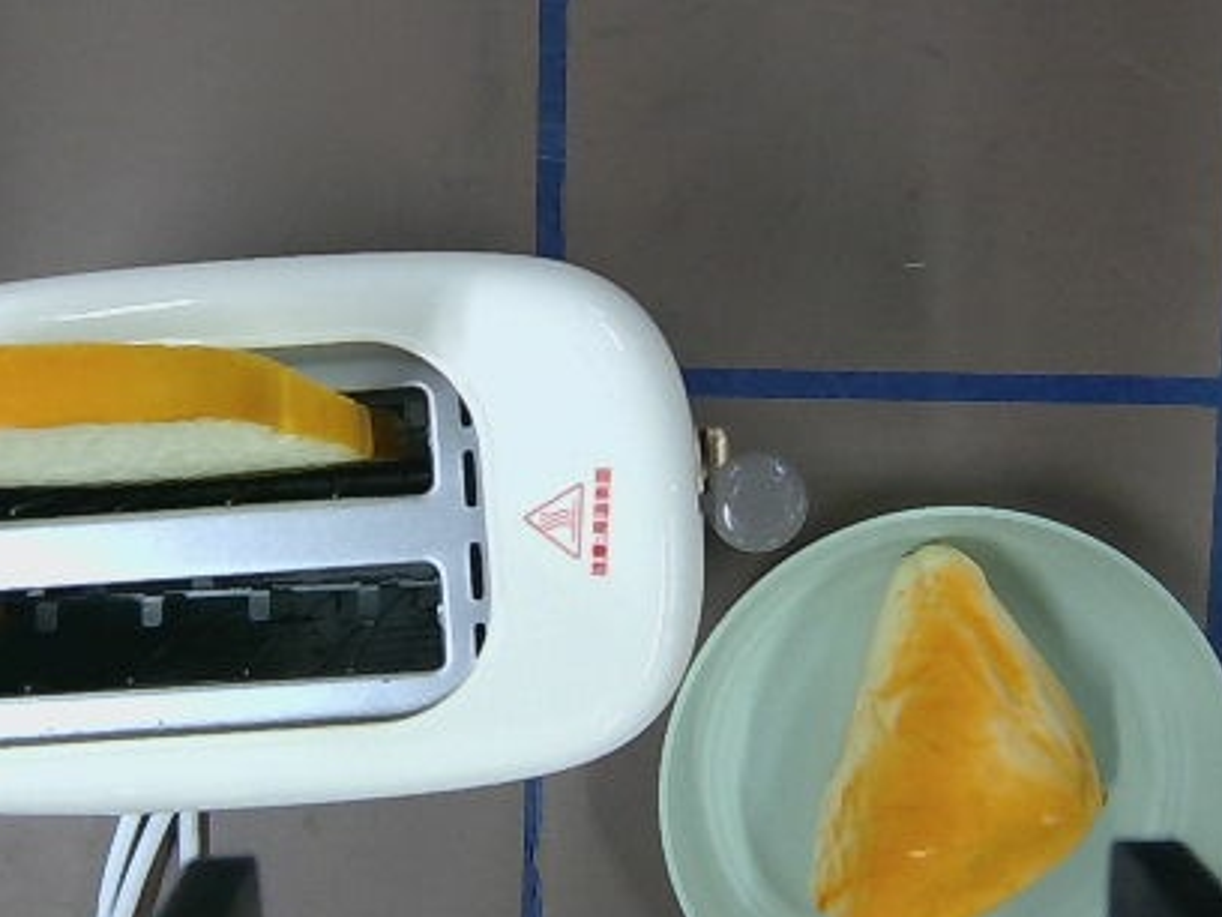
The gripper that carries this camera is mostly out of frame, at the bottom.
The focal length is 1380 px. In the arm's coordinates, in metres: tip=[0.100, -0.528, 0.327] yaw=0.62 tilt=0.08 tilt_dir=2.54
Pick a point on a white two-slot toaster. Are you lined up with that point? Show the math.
White two-slot toaster: at (462, 612)
Going straight down, the gripper lands at: (646, 610)
Error right in the image ≈ -0.044 m
Error up in the image ≈ -0.001 m
Image right, in the arm's axes = (cos(yaw), sin(yaw)) = (cos(0.62), sin(0.62)) = (0.814, 0.581)
Image up, in the arm's axes = (-sin(yaw), cos(yaw)) = (-0.581, 0.814)
Move = error right × image right + error up × image up = -0.044 × (0.814, 0.581) + (-0.001) × (-0.581, 0.814) = (-0.035, -0.026) m
Target = tip + move = (0.100, -0.528) + (-0.035, -0.026) = (0.065, -0.554) m
Length of the move = √((-0.035)² + (-0.026)²) = 0.044 m
Lined up (within 0.02 m)? 0.044 ≥ 0.02, so no
